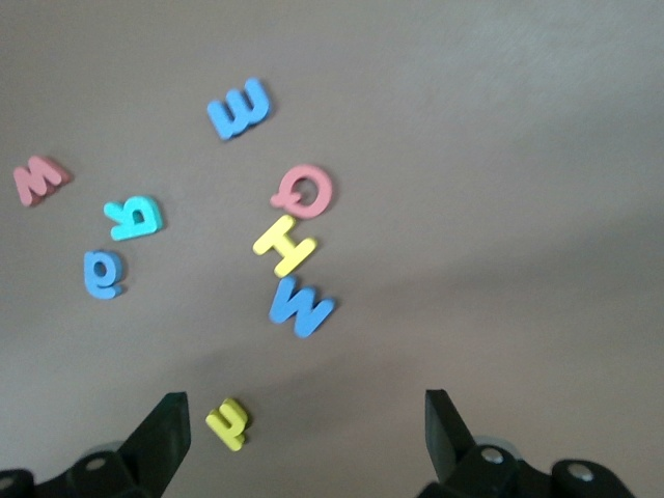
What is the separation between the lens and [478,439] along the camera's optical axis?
10.75 inches

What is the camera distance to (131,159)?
0.877ft

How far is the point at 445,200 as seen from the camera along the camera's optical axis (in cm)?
24.9

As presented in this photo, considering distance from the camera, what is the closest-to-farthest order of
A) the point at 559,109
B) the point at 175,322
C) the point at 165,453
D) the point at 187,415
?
the point at 165,453 < the point at 187,415 < the point at 559,109 < the point at 175,322

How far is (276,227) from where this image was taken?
25.6 centimetres

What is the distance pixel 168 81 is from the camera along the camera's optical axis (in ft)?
0.839

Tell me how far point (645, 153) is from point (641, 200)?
0.028 m

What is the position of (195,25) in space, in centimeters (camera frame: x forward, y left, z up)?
(24.8, 8.6, 14.0)

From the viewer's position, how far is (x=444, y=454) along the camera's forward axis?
0.121 metres

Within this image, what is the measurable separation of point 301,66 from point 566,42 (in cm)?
15.4

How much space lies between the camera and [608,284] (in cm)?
24.7

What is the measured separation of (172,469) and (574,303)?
0.787 feet

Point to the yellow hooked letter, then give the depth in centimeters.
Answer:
(228, 423), 28.7 centimeters

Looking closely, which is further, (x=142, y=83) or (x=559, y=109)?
(x=142, y=83)

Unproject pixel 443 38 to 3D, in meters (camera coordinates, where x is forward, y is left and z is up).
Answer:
(0.233, -0.064, 0.124)

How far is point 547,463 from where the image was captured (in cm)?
27.1

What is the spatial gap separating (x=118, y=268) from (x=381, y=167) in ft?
0.630

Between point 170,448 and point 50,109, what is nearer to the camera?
point 170,448
